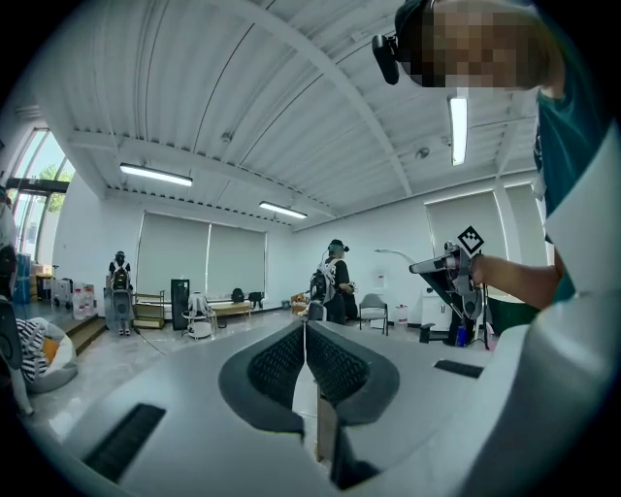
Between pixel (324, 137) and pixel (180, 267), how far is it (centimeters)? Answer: Around 422.9 cm.
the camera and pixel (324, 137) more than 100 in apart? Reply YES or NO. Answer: NO
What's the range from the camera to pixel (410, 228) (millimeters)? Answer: Depth: 2896 mm.
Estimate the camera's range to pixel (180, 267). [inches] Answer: 119.3 in.
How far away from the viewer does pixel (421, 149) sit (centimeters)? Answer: I'd estimate 134.5 cm.
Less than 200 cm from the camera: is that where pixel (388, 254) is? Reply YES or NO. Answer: NO
